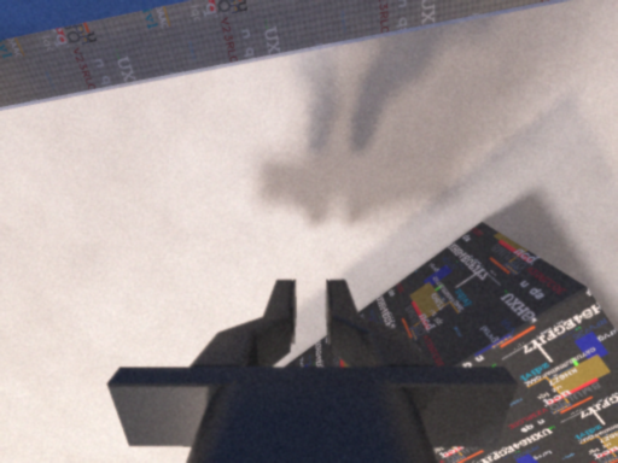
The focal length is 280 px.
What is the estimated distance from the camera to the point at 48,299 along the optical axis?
195 millimetres

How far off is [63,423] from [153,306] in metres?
0.16

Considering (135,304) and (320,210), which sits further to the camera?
(135,304)

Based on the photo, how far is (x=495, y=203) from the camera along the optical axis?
0.559 ft

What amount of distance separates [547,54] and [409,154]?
0.257ft

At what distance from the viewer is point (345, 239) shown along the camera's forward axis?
0.587ft

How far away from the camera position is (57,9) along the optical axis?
608 millimetres

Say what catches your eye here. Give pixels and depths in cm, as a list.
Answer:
- box [519, 332]: 11.6 cm

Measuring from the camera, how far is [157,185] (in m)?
0.17

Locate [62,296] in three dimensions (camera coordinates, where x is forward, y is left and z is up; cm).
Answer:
(19.4, 16.9, -4.4)

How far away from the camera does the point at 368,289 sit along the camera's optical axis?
194mm

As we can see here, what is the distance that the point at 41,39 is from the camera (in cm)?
70.8

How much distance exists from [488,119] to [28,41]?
3.476ft

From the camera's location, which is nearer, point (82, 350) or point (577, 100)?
point (577, 100)

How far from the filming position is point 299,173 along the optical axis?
0.534 ft

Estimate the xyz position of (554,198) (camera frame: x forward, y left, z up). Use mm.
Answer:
(169, -147, 20)

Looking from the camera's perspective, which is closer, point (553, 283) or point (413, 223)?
point (553, 283)

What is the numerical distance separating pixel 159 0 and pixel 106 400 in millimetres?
811
